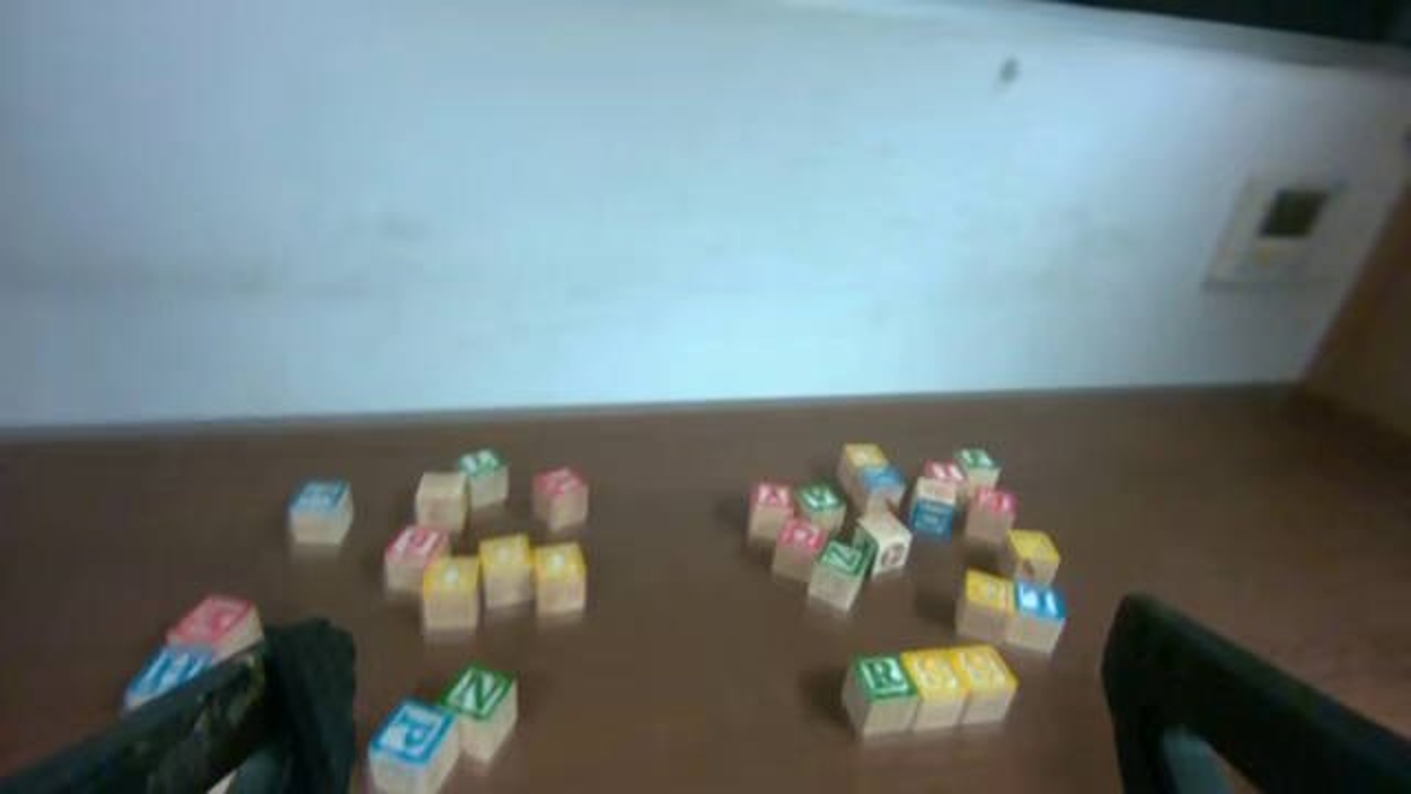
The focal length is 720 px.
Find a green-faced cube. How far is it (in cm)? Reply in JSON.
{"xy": [481, 695], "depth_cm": 36.4}
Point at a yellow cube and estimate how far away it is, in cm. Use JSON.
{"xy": [942, 691], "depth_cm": 39.7}
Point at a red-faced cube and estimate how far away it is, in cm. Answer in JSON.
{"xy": [561, 488], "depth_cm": 52.4}
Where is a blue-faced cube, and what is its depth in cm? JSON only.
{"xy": [413, 750], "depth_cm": 33.4}
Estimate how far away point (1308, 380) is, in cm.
94.6
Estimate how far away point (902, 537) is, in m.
0.516
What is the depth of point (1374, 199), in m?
0.829
